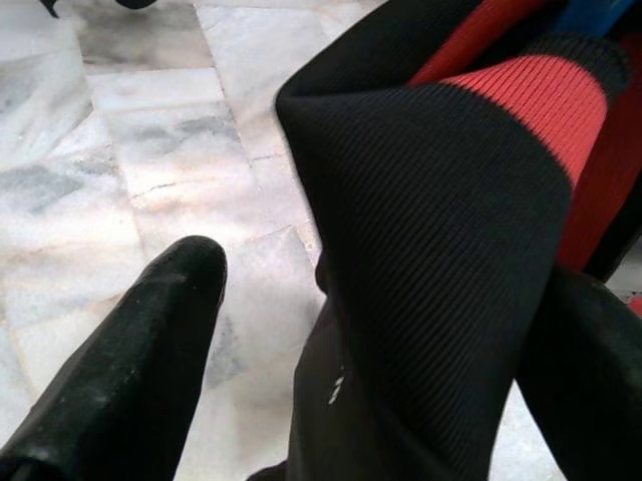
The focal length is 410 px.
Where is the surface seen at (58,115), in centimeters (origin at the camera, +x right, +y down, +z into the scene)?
(-60.5, -28.4, 92.2)

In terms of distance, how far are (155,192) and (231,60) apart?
0.40 meters

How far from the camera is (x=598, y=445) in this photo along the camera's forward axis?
6.2cm

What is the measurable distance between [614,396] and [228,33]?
1174 mm

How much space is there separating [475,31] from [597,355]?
2.27 inches

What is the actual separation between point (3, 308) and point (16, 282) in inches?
2.05

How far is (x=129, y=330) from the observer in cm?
6.3

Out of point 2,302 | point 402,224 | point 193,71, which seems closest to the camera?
point 402,224

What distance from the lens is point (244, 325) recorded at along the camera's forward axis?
0.81 metres

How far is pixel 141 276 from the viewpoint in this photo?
0.08m

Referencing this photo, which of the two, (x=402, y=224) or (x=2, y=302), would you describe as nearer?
(x=402, y=224)

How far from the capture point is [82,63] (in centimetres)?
97.3

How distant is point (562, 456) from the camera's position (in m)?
0.07

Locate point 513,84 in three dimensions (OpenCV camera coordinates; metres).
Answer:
(0.030, -0.025, 0.065)

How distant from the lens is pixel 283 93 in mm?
79

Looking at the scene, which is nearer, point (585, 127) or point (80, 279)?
point (585, 127)

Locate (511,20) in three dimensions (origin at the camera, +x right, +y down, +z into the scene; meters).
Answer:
(0.033, -0.039, 0.071)

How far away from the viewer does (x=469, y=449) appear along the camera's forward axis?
60mm

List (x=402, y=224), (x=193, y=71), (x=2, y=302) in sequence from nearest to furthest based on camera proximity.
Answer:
(x=402, y=224) → (x=2, y=302) → (x=193, y=71)

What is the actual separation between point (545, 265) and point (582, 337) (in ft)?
0.04

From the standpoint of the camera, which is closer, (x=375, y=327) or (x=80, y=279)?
(x=375, y=327)

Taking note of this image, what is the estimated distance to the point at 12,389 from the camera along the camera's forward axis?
0.72 meters

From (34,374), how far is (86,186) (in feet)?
1.26
